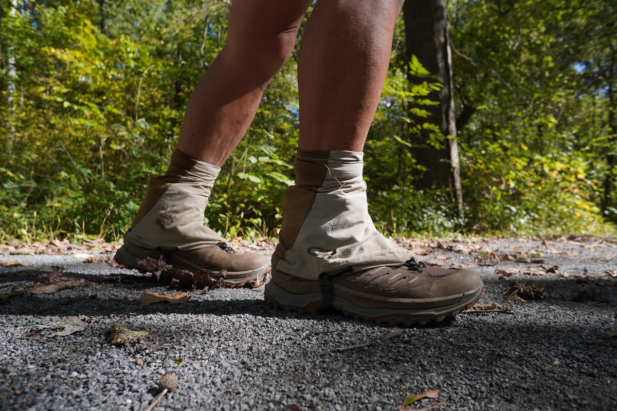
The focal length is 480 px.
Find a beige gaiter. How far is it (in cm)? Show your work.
Pixel: (330, 220)
Edge pixels: (314, 152), (342, 269)
Span in the image = √((342 − 314)² + (269 − 152)²) = 120 px
Actual span ≈ 16.6 cm
Distance = focal length × actual span ÷ span in the image = 480 × 16.6 ÷ 120 = 66.4 cm
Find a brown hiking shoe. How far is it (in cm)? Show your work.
Pixel: (380, 293)
Edge pixels: (265, 293), (482, 291)
Span in the image = √((482 − 265)² + (293 − 291)²) = 217 px
Actual span ≈ 28.8 cm
Distance = focal length × actual span ÷ span in the image = 480 × 28.8 ÷ 217 = 63.7 cm
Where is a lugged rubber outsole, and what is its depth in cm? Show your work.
Pixel: (364, 313)
Edge pixels: (266, 300), (475, 303)
Span in the image = √((475 − 266)² + (303 − 300)²) = 209 px
Actual span ≈ 27.7 cm
Distance = focal length × actual span ÷ span in the image = 480 × 27.7 ÷ 209 = 63.6 cm
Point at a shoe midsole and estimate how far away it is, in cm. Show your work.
Pixel: (376, 308)
Edge pixels: (265, 291), (471, 302)
Span in the image = √((471 − 265)² + (302 − 291)²) = 206 px
Actual span ≈ 27.0 cm
Distance = focal length × actual span ÷ span in the image = 480 × 27.0 ÷ 206 = 62.9 cm
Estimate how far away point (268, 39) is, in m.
0.811
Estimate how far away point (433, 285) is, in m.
0.632
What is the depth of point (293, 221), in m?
0.689
